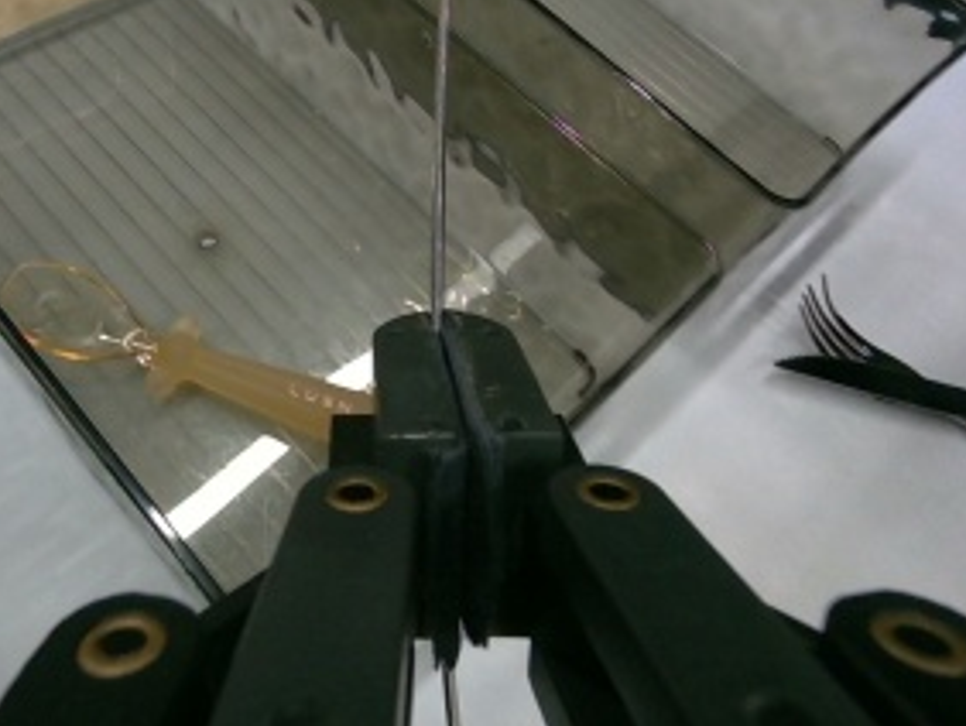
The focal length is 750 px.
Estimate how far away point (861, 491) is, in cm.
25.8
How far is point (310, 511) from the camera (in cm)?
6.8
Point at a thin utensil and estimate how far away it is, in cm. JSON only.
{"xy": [77, 320], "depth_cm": 24.0}
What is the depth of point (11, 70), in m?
0.287
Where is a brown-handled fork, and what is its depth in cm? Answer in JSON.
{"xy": [837, 340], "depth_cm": 28.3}
